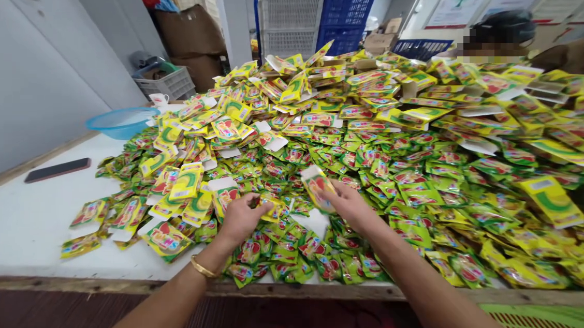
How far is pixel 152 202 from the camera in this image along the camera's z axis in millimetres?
339

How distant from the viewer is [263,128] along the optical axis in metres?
0.45

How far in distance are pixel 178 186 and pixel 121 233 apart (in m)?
0.18

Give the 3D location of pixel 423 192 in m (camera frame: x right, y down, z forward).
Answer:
(0.258, 0.074, 0.364)

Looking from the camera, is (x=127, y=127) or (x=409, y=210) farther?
(x=127, y=127)

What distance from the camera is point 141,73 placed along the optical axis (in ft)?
4.15

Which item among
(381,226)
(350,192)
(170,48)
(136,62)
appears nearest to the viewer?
(381,226)

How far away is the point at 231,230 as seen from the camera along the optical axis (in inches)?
9.96

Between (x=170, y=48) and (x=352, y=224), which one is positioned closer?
(x=352, y=224)

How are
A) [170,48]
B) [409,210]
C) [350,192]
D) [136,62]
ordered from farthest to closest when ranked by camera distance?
[170,48]
[136,62]
[409,210]
[350,192]

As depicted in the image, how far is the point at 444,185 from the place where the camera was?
0.37 metres

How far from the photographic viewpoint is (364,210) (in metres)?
0.27

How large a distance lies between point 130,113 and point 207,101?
80.4cm

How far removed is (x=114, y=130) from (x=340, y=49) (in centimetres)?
280.7

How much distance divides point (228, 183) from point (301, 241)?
0.22 meters

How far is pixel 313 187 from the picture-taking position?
343 millimetres

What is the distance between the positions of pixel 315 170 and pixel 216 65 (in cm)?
251.0

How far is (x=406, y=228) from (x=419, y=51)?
3.16 meters

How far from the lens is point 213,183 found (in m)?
0.33

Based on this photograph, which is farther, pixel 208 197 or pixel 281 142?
pixel 281 142

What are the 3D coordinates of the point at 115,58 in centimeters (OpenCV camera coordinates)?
(-140.5, -111.5, 106.7)

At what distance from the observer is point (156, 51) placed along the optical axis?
1384 millimetres

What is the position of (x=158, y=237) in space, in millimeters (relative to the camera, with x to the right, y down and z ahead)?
(-279, 204, 319)
